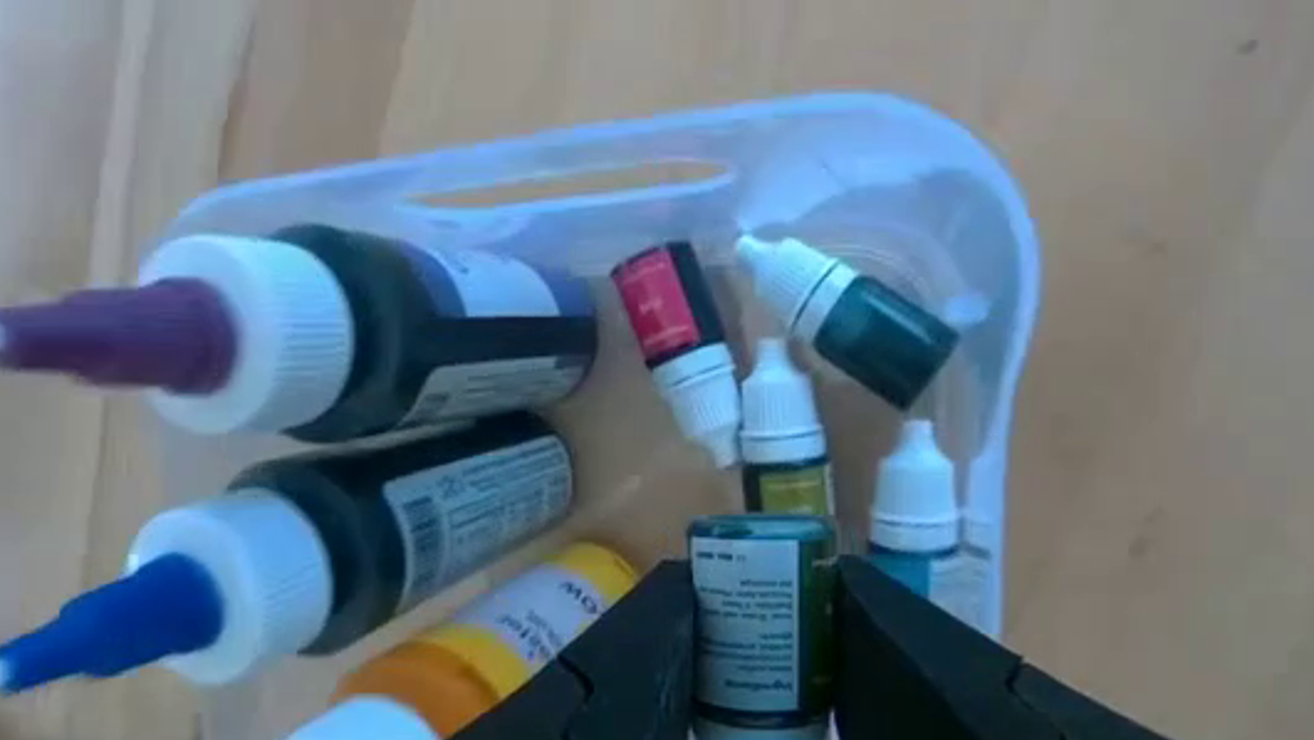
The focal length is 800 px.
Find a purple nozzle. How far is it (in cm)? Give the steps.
Position in the image: (147, 335)
Edge pixels: (107, 290), (107, 384)
Span in pixels = 384 − 290 = 94 px
Actual span ≈ 1.1 cm
Distance = focal length × actual span / span in pixels = 800 × 1.1 / 94 = 9.4 cm
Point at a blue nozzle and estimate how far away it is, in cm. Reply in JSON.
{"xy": [139, 617], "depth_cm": 10.5}
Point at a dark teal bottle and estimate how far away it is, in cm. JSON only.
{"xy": [874, 332], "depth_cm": 15.6}
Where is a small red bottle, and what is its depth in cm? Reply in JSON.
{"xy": [666, 313], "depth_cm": 16.7}
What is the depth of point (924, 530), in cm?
15.9
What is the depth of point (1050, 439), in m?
0.168
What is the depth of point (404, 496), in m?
0.140
